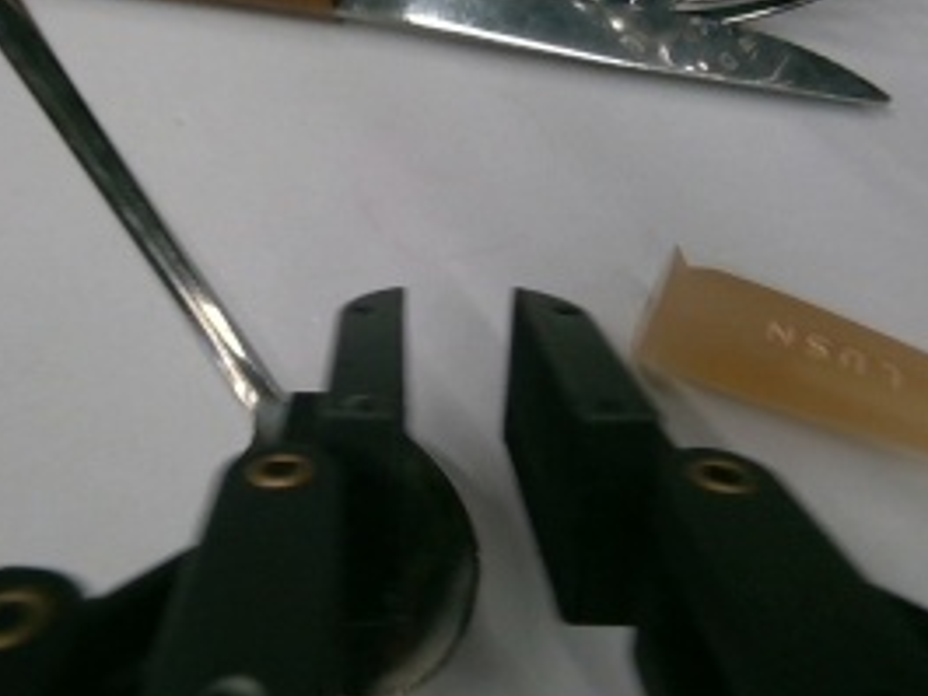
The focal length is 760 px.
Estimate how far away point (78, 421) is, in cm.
13.9
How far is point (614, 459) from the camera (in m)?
0.072
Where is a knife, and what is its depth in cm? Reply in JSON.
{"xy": [516, 22], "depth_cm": 15.4}
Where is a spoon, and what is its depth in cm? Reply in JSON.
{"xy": [127, 204], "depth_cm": 15.6}
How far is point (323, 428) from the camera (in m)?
0.074
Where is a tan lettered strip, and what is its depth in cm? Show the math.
Location: (866, 382)
Edges: (883, 442), (922, 352)
Apparent size = √((922 - 883)² + (442 - 352)²) = 98 px
True size ≈ 1.5 cm
Distance from the camera = focal length × true size / apparent size = 760 × 1.5 / 98 = 11.6 cm
